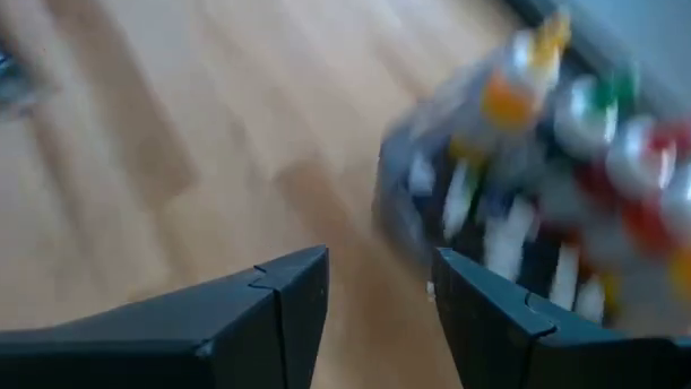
Depth reading at the tub at (x=525, y=221)? [inches] Use a full sentence. Relative to the camera, the tub at (x=525, y=221) sits at a depth of 10.0 inches.
How much distance separates the camera from pixel (x=458, y=32)? [inches] Use a full sentence. The distance between the lens and pixel (x=458, y=32) is 13.4 inches.
Estimate how far from the lens pixel (x=668, y=156) is. [inches] Use a full sentence. Along the camera's viewing axis, pixel (x=668, y=156) is 7.1 inches out.
depth from camera for pixel (x=543, y=241)
[inches] Use a full sentence. Pixel (x=543, y=241) appears at a camera distance of 10.0 inches.
When you look at this photo, can you tell me which of the two, pixel (x=570, y=91) or pixel (x=328, y=209), is positioned farther away from the camera that took it? Use a full sentence. Of pixel (x=570, y=91) and pixel (x=328, y=209), the one with the larger depth is pixel (x=328, y=209).
How far does pixel (x=570, y=91) sit from the tub at (x=525, y=221)? [inches] Use a full sentence. A straight line from the tub at (x=525, y=221) to pixel (x=570, y=91) would be 3.6 inches long.
Let me know the depth of pixel (x=93, y=286). [inches] Use a full sentence. The camera sees pixel (x=93, y=286) at a depth of 8.9 inches.
